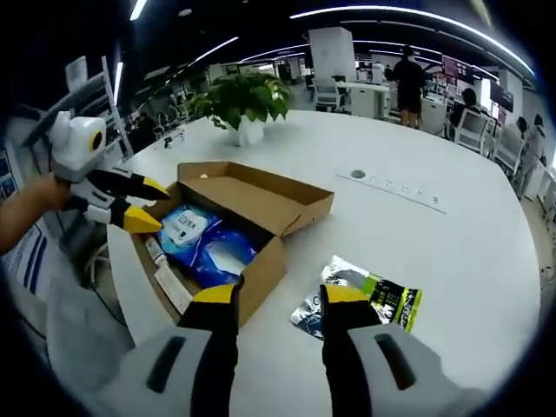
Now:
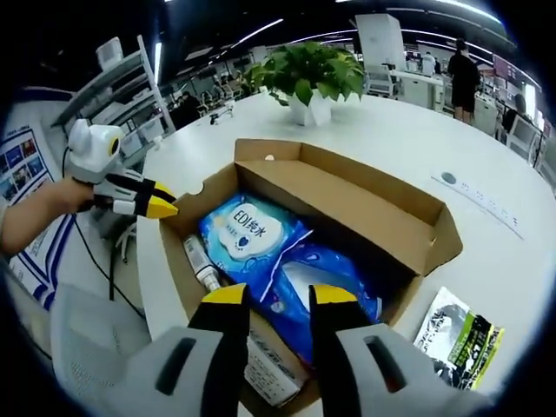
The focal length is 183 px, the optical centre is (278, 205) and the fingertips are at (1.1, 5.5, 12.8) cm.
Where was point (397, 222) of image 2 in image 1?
[278, 207]
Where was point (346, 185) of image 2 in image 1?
[256, 190]
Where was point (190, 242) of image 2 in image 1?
[149, 241]
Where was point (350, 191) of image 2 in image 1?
[257, 194]
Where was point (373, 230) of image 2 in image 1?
[256, 214]
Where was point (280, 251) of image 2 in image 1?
[201, 234]
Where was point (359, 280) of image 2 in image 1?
[249, 246]
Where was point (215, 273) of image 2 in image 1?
[165, 258]
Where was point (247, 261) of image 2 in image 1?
[185, 246]
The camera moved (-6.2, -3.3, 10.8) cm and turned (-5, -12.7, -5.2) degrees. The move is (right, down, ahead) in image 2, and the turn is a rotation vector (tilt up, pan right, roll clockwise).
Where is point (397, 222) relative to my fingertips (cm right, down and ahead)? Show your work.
Match in image 1: (278, 207)
Lens distortion: too large to triangulate
Estimated depth ≈ 18.0 cm
Right of the camera ≈ 13.8 cm
Down from the camera ≈ 2.1 cm
From the fingertips = (right, down, depth) − fingertips = (13.8, 2.1, 18.0) − (1.1, 5.5, 12.8) = (12.7, -3.4, 5.2) cm
Between the fingers? no
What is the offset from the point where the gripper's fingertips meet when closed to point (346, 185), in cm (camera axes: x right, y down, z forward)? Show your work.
Match in image 1: (256, 190)
Lens distortion: too large to triangulate
Estimated depth ≈ 27.4 cm
Right of the camera ≈ 10.7 cm
Down from the camera ≈ -3.1 cm
From the fingertips = (right, down, depth) − fingertips = (10.7, -3.1, 27.4) − (1.1, 5.5, 12.8) = (9.6, -8.6, 14.6) cm
Between the fingers? no
